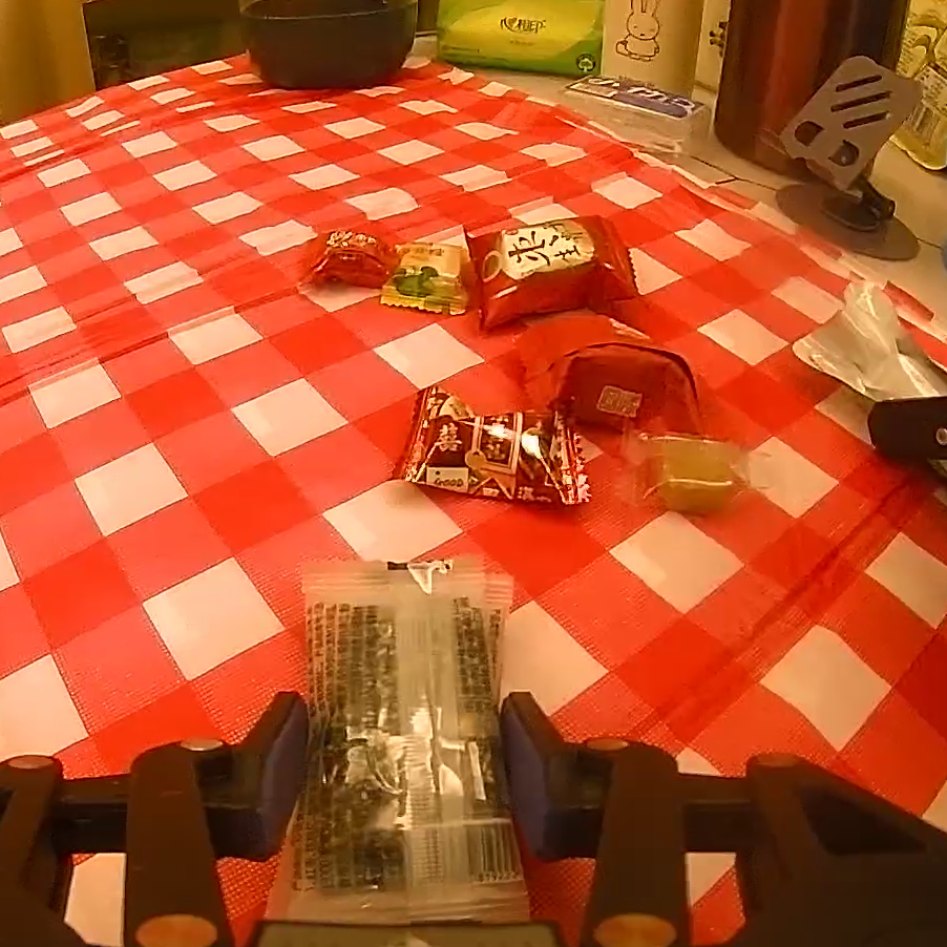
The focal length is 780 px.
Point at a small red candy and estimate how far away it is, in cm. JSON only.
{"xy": [346, 256], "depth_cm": 29.2}
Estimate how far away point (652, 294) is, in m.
0.30
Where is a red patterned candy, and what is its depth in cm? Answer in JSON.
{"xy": [497, 458], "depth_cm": 21.8}
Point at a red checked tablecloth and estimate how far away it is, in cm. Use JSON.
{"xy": [8, 382], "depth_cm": 26.4}
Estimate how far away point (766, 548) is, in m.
0.21
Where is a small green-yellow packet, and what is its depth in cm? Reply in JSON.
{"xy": [425, 279], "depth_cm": 28.8}
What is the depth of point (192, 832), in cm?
7.9
